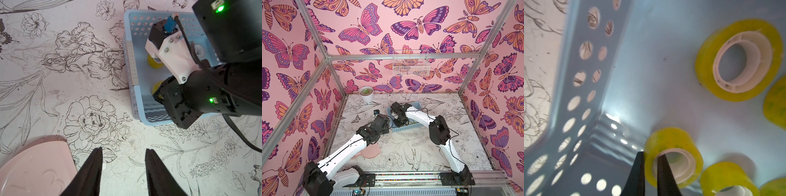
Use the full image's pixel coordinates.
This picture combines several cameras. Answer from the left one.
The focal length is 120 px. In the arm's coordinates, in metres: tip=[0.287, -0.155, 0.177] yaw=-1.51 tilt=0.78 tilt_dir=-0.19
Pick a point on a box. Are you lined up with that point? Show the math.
Box: pixel (132, 63)
Where the gripper would land if lowered vertically: (106, 136)
Error right in the picture ≈ 0.033 m
Error up in the picture ≈ 0.120 m
Picture right, in the arm's axes = (cos(yaw), sin(yaw)) = (cos(-1.51), sin(-1.51)) = (0.061, -0.998)
Picture up, in the arm's axes = (-sin(yaw), cos(yaw)) = (0.998, 0.061)
Move = error right · picture right + error up · picture up = 0.033 · (0.061, -0.998) + 0.120 · (0.998, 0.061) = (0.122, -0.026) m
Goal = tip + move = (0.287, -0.155) + (0.122, -0.026) = (0.409, -0.181) m
Distance to move = √(0.122² + (-0.026)²) = 0.125 m
Lined up (within 0.02 m)? 0.125 ≥ 0.02, so no
